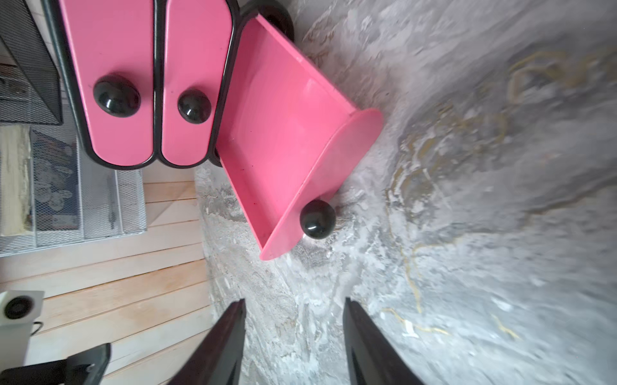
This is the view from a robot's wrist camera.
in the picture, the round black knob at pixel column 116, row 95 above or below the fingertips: Above
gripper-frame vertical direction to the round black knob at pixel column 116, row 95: Up
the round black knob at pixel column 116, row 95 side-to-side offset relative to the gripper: Left: 14 cm
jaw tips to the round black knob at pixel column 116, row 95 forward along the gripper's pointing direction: 12 cm
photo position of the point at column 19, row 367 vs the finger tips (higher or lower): Lower
